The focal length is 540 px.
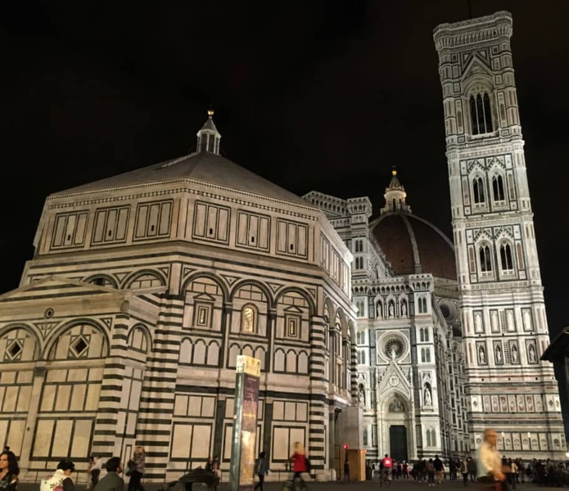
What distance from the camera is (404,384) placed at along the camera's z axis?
44812 mm

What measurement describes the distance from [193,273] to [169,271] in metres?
0.94

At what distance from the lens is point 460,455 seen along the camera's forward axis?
52031mm

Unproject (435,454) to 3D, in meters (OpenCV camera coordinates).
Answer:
(11.61, 16.00, 41.09)

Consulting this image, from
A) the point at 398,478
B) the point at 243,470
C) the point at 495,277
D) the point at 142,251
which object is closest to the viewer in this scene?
the point at 243,470

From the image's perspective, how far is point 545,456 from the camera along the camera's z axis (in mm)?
38531

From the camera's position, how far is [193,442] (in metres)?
19.5

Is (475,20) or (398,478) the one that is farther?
(475,20)

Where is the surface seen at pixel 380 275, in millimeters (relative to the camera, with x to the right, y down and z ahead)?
(10321, 3217, 57656)

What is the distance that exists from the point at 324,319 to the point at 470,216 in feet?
89.3

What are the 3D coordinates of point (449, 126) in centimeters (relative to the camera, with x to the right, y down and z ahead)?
(1520, -1100, 4953)

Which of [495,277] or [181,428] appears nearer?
[181,428]

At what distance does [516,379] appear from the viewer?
40562 millimetres

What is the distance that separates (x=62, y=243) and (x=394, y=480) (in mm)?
21968

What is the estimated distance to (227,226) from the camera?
910 inches

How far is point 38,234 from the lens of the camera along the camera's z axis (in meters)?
25.8

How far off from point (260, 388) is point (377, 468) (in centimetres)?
2617

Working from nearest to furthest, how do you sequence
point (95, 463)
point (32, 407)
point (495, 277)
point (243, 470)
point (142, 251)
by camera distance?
point (243, 470) → point (95, 463) → point (32, 407) → point (142, 251) → point (495, 277)

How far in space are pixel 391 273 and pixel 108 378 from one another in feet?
180

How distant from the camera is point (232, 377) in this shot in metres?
20.9

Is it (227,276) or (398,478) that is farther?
(398,478)

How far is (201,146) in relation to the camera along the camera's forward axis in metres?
32.6

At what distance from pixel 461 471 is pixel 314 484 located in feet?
69.7
